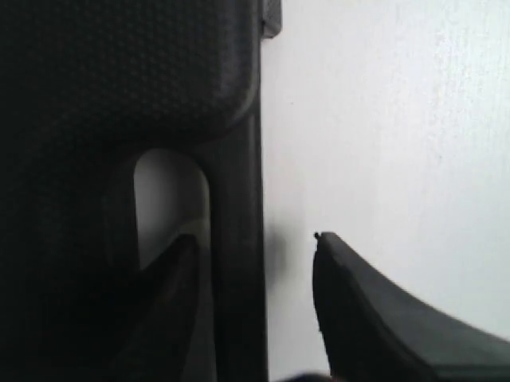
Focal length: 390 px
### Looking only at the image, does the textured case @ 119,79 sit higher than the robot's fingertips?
Yes.

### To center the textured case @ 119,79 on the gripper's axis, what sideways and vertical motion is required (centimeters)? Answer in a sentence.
That's 2.8 cm to the left and 6.2 cm up.

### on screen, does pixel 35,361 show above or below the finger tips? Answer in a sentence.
Pixel 35,361 appears below the finger tips in the shot.

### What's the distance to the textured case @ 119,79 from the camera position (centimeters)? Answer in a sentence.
The depth is 7.9 cm.

